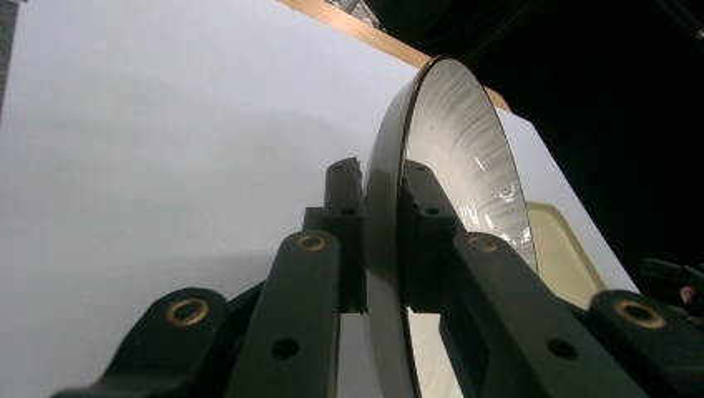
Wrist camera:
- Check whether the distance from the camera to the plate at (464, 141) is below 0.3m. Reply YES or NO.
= YES
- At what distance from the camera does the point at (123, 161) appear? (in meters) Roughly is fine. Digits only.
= 0.19
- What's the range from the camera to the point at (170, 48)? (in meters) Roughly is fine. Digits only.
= 0.25
